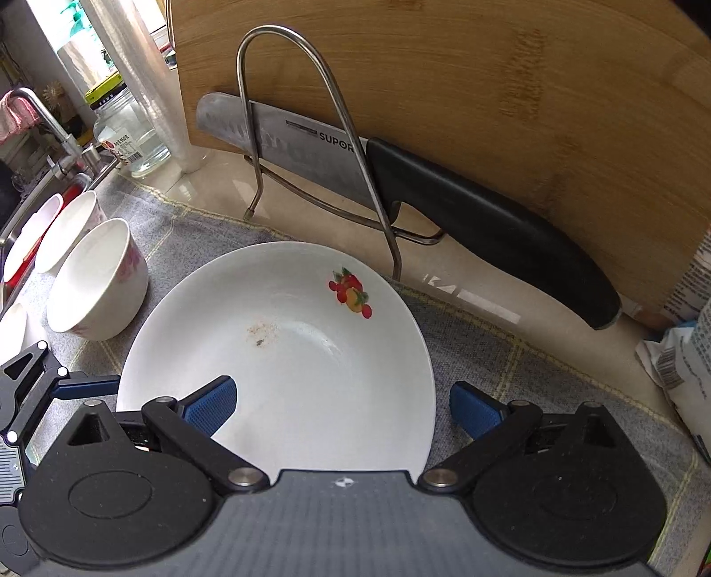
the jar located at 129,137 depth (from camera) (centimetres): 31.2
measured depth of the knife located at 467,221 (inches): 4.9
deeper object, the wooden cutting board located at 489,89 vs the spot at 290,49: spot at 290,49
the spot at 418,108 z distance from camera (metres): 0.124
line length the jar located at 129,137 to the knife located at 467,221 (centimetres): 41.1
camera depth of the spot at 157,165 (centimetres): 36.6
